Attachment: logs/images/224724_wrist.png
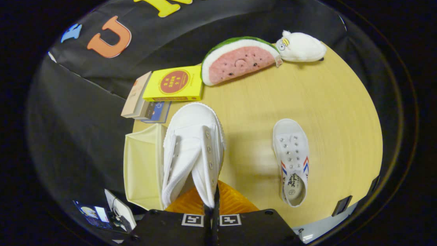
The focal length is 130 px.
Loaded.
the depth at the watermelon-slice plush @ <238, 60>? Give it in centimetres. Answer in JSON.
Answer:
{"result_cm": 35}
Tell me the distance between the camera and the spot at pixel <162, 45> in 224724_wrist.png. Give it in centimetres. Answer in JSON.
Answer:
{"result_cm": 49}
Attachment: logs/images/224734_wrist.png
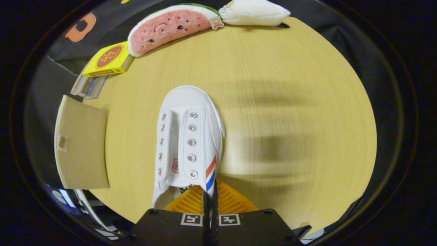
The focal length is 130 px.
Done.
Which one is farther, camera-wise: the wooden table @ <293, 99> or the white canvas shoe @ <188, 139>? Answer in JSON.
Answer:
{"result": "wooden table"}
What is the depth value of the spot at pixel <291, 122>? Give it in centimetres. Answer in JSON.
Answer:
{"result_cm": 15}
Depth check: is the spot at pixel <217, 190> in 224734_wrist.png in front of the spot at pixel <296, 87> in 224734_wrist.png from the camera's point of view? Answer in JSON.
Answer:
{"result": true}
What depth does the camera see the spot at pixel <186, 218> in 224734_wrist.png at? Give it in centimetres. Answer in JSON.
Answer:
{"result_cm": 6}
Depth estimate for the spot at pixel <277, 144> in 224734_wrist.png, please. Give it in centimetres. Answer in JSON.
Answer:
{"result_cm": 15}
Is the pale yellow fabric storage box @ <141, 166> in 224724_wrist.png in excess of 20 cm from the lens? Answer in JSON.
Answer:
{"result": true}
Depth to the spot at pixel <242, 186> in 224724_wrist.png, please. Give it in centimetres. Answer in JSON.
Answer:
{"result_cm": 29}
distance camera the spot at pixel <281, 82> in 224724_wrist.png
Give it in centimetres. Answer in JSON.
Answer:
{"result_cm": 36}
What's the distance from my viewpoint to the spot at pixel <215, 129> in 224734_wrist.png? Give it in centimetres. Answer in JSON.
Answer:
{"result_cm": 15}
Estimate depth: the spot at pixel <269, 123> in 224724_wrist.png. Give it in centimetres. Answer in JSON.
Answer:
{"result_cm": 34}
